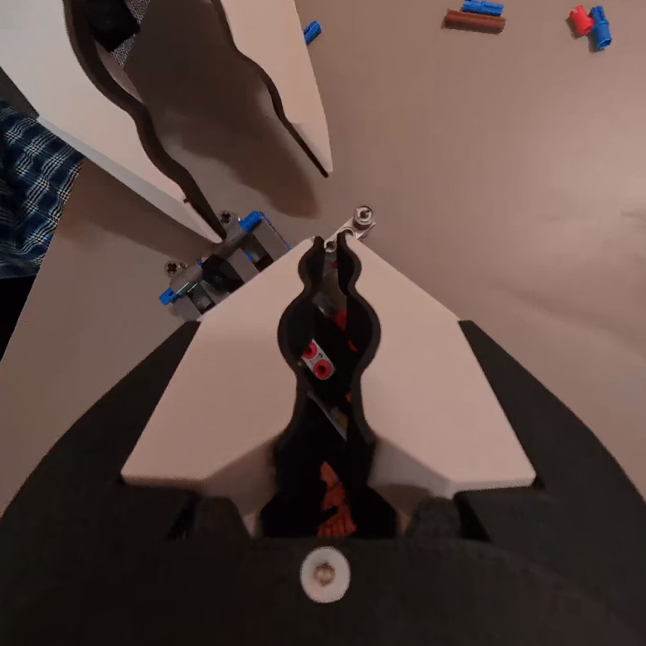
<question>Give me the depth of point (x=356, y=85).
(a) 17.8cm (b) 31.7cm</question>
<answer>a</answer>
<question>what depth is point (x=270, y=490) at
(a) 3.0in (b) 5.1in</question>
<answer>a</answer>
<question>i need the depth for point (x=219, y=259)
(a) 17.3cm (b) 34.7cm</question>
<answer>a</answer>
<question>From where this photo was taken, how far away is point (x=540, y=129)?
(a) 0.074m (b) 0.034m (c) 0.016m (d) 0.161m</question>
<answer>d</answer>
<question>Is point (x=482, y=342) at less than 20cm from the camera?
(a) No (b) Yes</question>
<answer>b</answer>
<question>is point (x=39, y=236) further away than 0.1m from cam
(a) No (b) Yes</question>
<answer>b</answer>
